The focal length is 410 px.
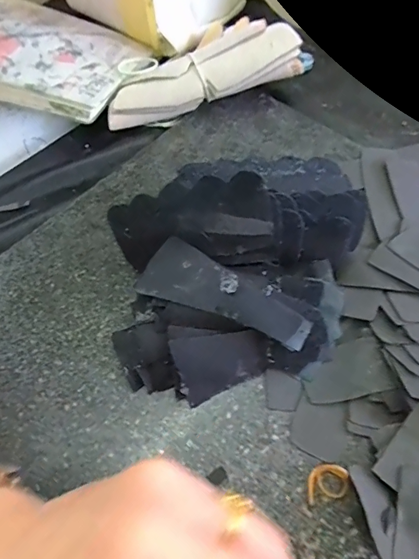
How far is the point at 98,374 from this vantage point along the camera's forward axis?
0.270 metres

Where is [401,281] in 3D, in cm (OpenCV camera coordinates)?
(13.3, 0.1, 28.7)

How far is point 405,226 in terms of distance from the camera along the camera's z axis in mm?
312

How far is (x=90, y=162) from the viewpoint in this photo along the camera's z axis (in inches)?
15.05

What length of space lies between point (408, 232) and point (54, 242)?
270 mm

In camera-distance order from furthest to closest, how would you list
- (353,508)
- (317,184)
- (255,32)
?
1. (255,32)
2. (317,184)
3. (353,508)

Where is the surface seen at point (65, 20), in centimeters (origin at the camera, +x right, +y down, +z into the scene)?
(-16.1, -28.8, 46.1)

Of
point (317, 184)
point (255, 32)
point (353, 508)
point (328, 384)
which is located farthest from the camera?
point (255, 32)

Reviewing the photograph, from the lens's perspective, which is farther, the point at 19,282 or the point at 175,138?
the point at 175,138

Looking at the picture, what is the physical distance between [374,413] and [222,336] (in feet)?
0.342

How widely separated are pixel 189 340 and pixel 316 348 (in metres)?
0.079

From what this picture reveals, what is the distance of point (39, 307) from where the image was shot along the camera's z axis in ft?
0.969

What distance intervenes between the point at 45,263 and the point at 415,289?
0.878 ft

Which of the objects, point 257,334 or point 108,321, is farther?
point 108,321

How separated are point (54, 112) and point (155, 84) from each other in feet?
0.313

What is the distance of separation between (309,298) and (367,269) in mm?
64

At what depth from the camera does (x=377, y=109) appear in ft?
1.337

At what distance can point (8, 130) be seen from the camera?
0.368m

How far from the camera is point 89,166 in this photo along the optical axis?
38.0 cm

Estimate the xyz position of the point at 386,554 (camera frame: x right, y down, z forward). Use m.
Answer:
(0.086, 0.134, 0.202)

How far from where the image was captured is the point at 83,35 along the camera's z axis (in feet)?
1.442

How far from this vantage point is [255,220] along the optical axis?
0.252 meters
